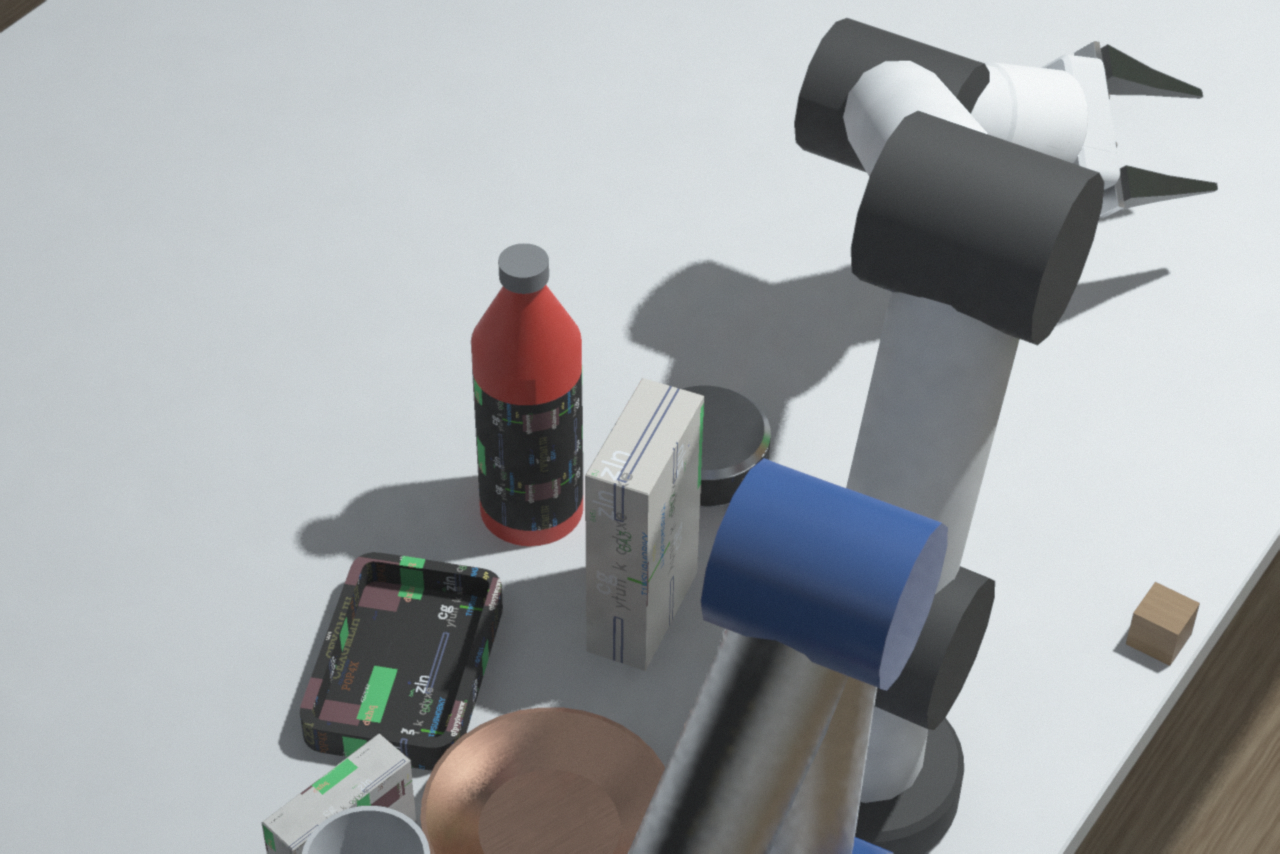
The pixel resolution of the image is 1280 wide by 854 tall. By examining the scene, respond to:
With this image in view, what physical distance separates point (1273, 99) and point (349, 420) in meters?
0.769

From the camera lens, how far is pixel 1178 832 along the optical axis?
249.5cm

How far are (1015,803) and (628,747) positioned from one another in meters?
0.230

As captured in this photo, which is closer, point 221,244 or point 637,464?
point 637,464

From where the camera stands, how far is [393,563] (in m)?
1.560

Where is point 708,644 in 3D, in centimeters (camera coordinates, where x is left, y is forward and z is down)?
(-4.3, 154.6, 13.5)

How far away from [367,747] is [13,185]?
0.649m

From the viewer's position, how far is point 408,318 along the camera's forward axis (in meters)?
1.747

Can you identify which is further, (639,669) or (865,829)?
(639,669)

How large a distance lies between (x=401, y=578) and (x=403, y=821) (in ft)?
0.861

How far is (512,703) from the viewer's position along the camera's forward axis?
1.513m

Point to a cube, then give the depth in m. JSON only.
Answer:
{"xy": [1162, 623], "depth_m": 1.522}

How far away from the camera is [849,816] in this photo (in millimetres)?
1212

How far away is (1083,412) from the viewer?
1.689 metres

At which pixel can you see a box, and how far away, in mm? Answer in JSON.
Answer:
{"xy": [343, 791], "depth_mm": 1377}

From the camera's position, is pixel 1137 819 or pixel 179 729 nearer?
pixel 179 729

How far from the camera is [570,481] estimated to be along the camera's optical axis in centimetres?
157.5

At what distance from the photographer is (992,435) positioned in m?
1.279

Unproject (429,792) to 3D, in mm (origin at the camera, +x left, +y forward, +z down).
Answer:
(122, 1440, 211)
